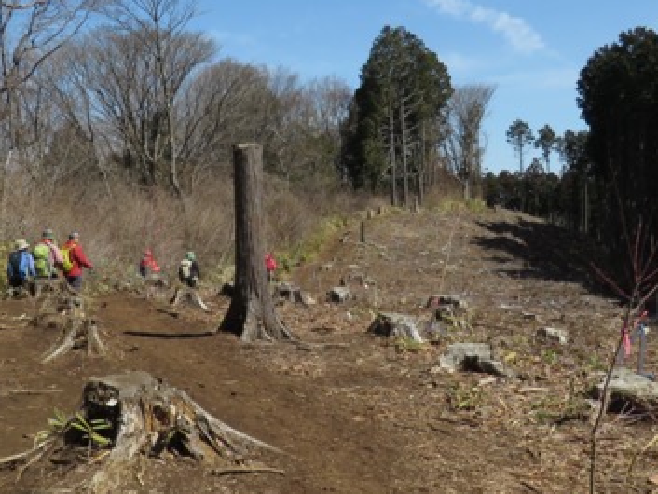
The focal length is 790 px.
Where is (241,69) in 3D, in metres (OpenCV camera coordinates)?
(-4.94, -9.85, 43.13)

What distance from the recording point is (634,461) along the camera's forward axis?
5145mm

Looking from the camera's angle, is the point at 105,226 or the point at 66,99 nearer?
the point at 105,226

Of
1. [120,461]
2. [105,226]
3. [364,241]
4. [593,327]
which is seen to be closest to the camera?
[120,461]

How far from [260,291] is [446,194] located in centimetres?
4426

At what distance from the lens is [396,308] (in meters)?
13.2

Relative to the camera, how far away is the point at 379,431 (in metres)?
5.72

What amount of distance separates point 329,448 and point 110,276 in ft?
31.8

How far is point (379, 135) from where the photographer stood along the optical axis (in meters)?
49.6

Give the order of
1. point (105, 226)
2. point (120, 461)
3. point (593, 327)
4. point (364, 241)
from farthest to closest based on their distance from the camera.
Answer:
point (364, 241) > point (105, 226) > point (593, 327) > point (120, 461)

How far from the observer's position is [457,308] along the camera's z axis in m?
11.3

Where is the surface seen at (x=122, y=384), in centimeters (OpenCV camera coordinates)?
(-125, 83, 468)

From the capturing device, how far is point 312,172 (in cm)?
5082

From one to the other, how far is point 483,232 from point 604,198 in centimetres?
1501

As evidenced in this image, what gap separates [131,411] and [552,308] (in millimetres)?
12243

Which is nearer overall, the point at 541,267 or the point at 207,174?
the point at 541,267

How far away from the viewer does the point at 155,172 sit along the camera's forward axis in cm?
4039

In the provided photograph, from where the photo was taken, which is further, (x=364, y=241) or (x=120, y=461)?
(x=364, y=241)

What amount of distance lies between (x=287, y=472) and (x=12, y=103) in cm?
1953

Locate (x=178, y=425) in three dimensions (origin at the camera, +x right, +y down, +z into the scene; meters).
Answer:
(-0.91, 1.07, 4.69)

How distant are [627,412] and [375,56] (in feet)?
150

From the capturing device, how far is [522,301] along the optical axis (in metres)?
18.1

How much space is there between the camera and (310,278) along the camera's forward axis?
74.0 ft
